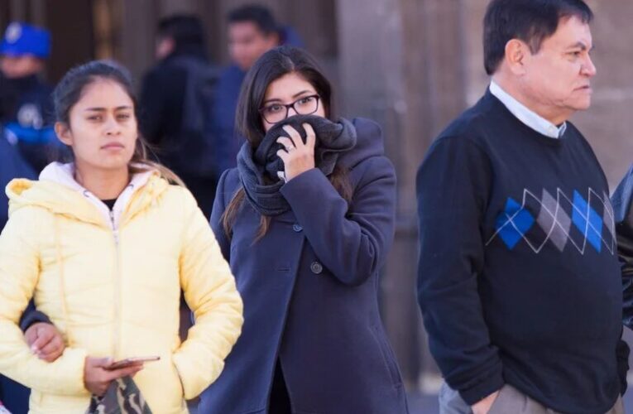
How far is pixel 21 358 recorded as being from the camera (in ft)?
26.0

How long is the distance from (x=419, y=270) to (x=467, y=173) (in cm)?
31

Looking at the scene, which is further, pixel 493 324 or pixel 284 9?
pixel 284 9

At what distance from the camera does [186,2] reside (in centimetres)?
1903

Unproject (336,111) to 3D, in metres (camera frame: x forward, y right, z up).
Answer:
(9.26, 0.06, 0.29)

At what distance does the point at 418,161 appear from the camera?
1648 centimetres

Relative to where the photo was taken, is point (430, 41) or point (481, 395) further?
point (430, 41)

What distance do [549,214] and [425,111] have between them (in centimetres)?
813

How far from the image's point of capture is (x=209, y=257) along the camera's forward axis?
843cm

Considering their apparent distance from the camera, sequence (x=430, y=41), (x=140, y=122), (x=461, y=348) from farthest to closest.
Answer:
(x=430, y=41) > (x=140, y=122) > (x=461, y=348)

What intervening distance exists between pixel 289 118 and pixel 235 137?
7.17 metres

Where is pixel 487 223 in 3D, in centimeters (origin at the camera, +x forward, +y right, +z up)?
(834, 47, -4)

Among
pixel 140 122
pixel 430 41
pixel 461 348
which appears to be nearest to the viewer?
pixel 461 348

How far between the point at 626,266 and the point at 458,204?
1724 mm

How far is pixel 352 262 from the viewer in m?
8.60

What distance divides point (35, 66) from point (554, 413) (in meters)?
8.78

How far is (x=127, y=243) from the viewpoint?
26.9 feet

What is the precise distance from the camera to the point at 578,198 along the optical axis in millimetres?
8562

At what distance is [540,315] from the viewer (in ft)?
27.3

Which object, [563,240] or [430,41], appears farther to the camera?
[430,41]

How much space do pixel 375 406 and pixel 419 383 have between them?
25.2ft

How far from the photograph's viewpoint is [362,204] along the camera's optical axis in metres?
8.96

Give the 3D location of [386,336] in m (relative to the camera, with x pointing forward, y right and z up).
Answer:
(9.18, 0.21, -0.40)
